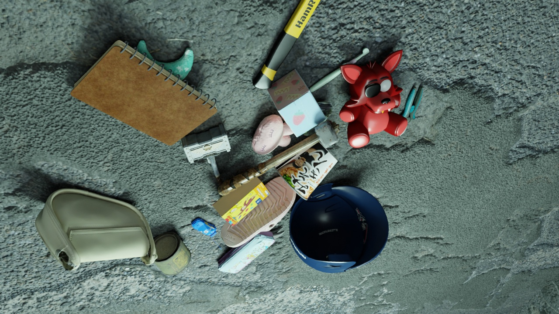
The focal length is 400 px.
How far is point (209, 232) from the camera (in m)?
1.065
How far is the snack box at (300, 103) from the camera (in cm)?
86.3
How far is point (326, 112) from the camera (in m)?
0.932
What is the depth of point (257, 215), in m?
1.033
